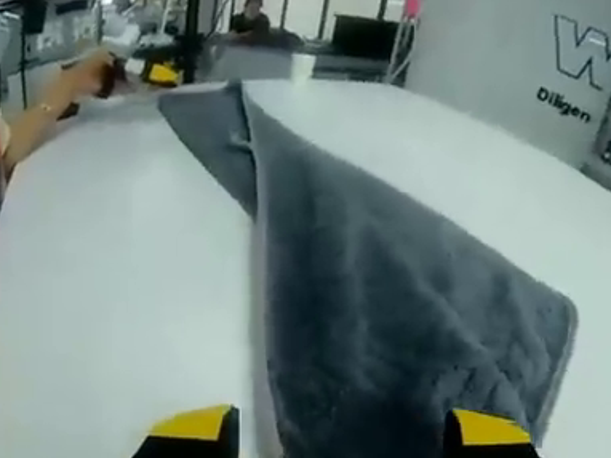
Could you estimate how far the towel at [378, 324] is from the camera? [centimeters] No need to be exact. Its depth is about 20 centimeters.
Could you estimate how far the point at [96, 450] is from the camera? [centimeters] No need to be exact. The camera is 11 centimeters from the point at [96, 450].
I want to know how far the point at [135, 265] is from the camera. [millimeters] The camera is 225 millimeters from the point at [135, 265].
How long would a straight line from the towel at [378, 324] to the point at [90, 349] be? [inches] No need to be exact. ~7 inches
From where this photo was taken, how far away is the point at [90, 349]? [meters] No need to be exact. It's roughly 0.16 meters from the lens.
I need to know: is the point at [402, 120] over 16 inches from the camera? Yes
